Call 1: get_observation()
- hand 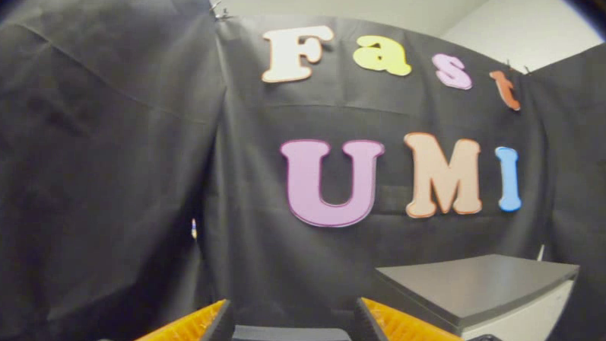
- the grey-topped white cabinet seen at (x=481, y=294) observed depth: 24.8 cm
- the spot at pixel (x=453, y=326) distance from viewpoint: 19.3 cm
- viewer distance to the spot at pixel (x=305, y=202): 76.5 cm
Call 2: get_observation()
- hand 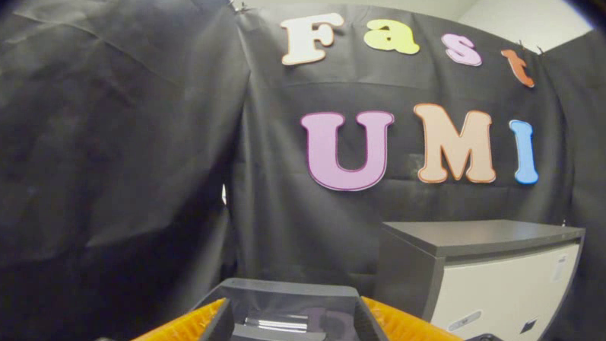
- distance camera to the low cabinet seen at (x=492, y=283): 23.2 cm
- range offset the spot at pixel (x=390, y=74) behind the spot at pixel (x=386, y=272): 37.6 cm
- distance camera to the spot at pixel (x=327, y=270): 79.5 cm
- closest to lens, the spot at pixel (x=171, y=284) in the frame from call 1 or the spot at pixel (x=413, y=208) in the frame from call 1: the spot at pixel (x=171, y=284) in the frame from call 1
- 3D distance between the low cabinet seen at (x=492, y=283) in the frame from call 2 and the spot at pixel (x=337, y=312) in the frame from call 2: 36.6 cm
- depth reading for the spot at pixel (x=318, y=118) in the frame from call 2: 85.8 cm
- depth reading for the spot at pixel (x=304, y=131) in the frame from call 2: 87.4 cm
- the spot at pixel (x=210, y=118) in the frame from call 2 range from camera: 65.9 cm
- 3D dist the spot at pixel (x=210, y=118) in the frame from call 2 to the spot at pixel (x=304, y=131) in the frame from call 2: 33.9 cm
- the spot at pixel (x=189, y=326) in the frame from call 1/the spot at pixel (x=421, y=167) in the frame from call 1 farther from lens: the spot at pixel (x=421, y=167) in the frame from call 1
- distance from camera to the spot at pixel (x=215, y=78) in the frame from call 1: 74.7 cm
